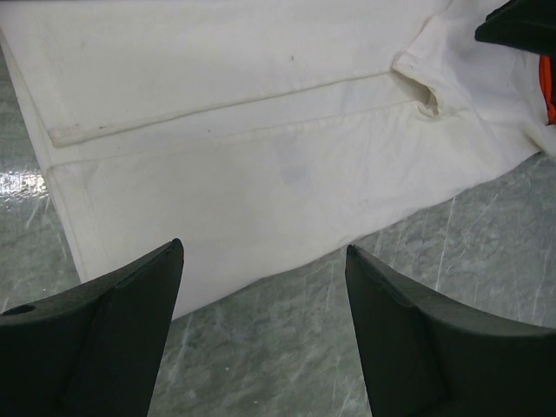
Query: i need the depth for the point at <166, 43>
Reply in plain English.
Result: Along the camera's viewing axis, the point at <166, 43> is 28.4 cm out.
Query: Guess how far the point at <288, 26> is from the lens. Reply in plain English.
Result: The depth at the point at <288, 26> is 33.6 cm.
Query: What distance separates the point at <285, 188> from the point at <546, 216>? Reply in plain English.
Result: The straight-line distance between the point at <285, 188> and the point at <546, 216> is 46.7 cm.
